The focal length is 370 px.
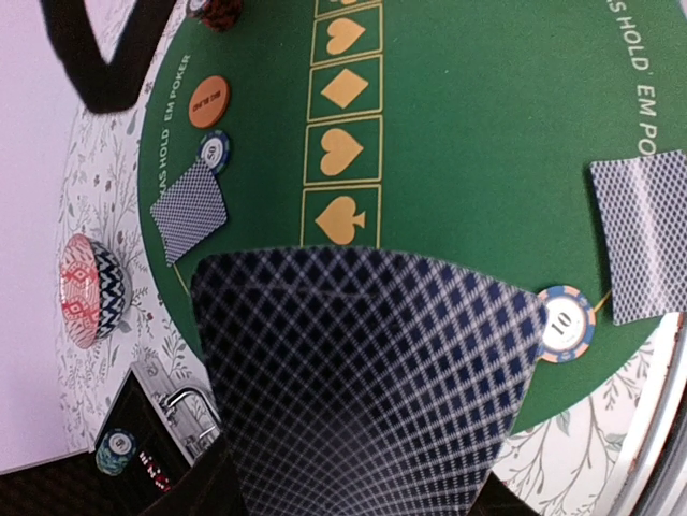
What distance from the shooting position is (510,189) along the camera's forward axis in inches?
7.18

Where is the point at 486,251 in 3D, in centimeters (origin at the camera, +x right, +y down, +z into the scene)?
(7.9, -0.1, 18.8)

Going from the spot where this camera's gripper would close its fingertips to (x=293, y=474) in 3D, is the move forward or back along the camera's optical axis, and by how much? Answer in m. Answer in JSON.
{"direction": "back", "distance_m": 0.023}

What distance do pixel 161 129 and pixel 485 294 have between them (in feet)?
1.19

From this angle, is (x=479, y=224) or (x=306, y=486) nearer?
(x=306, y=486)

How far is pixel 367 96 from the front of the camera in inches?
8.74

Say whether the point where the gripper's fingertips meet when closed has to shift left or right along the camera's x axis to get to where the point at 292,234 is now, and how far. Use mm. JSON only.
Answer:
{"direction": "left", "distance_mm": 33}

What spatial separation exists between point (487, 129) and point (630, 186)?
0.09 m

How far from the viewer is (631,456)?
5.61 inches

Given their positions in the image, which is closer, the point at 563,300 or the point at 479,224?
the point at 563,300

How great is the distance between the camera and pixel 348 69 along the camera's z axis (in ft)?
0.75

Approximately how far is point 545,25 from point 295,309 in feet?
0.73

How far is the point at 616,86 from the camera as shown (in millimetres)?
151

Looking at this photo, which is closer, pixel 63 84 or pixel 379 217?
pixel 379 217

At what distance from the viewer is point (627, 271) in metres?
0.14

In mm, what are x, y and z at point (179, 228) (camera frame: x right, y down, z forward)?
(-141, -21, 301)

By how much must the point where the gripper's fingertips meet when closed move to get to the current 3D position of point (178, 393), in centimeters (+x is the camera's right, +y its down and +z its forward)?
(-14.0, 7.0, 18.6)

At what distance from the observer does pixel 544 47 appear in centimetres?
17.0

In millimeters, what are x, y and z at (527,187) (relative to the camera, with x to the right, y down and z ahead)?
(101, -35, 178)

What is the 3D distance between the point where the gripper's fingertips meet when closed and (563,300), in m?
0.14

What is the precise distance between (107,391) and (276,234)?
1.109 feet

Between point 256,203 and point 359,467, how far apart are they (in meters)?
0.22

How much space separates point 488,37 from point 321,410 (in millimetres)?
222

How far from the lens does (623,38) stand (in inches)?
5.74

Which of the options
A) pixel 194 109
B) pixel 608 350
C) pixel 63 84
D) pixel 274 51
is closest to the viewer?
pixel 608 350

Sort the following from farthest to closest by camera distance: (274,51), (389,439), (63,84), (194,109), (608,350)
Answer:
(63,84)
(194,109)
(274,51)
(608,350)
(389,439)

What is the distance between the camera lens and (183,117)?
0.31m
